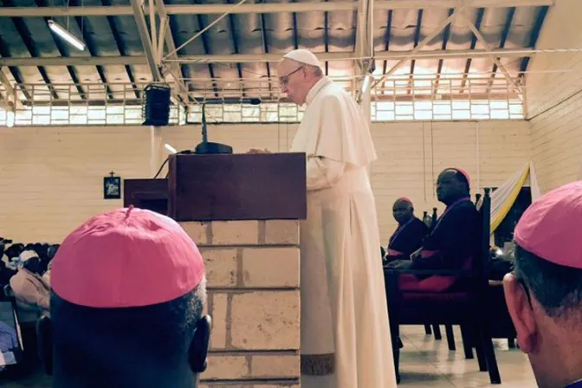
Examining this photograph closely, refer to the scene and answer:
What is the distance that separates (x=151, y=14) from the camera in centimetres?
827

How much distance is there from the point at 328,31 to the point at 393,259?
20.9 ft

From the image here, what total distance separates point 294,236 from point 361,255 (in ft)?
1.35

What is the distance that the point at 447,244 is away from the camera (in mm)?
3301

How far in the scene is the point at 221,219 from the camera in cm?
183

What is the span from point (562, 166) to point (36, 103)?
29.6ft

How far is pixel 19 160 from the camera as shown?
10.7 metres

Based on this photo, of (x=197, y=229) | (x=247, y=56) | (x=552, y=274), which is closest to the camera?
(x=552, y=274)

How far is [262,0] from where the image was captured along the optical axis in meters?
9.49

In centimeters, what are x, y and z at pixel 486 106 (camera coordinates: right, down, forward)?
(344, -155, 1061)

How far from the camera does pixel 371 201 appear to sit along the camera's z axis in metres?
2.27

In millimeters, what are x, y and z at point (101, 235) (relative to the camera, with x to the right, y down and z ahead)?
(-196, 43, 623)

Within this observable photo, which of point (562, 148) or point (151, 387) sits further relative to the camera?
point (562, 148)

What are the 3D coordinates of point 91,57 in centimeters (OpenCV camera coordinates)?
(-340, -232, 1025)

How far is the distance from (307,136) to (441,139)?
28.1 feet

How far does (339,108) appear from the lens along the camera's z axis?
2.22 m

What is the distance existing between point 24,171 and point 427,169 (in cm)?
708

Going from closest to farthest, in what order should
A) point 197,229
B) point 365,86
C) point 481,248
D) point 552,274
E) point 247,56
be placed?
point 552,274
point 197,229
point 481,248
point 365,86
point 247,56

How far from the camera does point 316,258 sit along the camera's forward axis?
204 cm

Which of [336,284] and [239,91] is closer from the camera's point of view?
[336,284]

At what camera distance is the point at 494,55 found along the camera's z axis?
32.2 ft

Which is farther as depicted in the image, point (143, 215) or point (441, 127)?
point (441, 127)

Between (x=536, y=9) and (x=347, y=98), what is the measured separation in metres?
8.57
